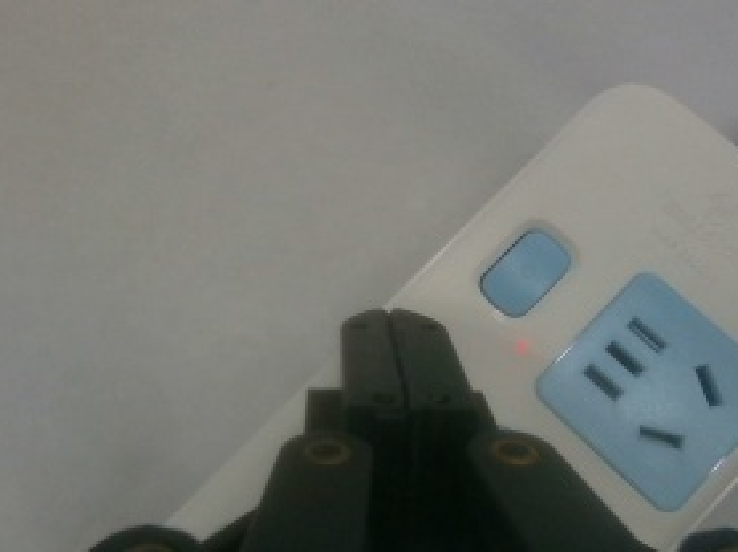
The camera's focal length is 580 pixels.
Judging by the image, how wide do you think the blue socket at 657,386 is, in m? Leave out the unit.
0.034
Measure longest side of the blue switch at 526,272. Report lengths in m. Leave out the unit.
0.019
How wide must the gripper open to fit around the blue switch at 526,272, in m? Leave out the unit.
0.012
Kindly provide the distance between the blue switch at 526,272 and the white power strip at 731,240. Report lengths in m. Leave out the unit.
0.041
